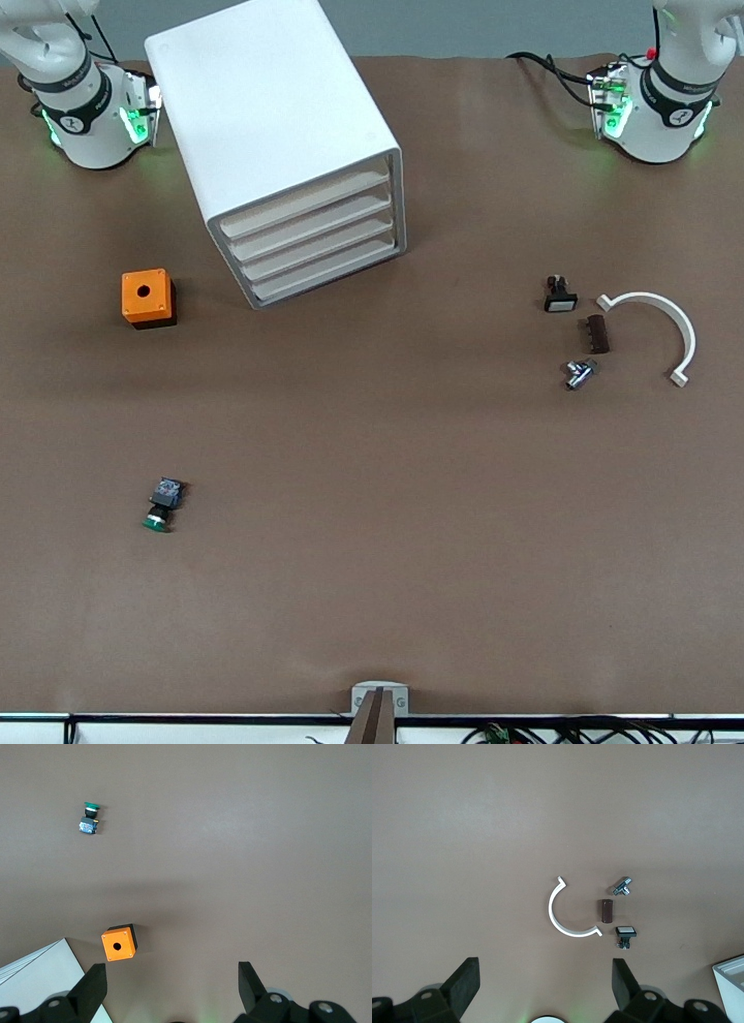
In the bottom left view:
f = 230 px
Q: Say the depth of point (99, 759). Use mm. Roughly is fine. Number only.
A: 591
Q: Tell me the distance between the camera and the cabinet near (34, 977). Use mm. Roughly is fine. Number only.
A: 510
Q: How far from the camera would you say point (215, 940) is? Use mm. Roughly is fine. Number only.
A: 673
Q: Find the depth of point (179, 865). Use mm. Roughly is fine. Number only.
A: 636
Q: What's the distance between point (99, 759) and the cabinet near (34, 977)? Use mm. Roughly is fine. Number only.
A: 564
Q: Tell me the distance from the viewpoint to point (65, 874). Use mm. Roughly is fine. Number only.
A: 644
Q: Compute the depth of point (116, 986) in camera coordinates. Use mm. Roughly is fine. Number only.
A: 703
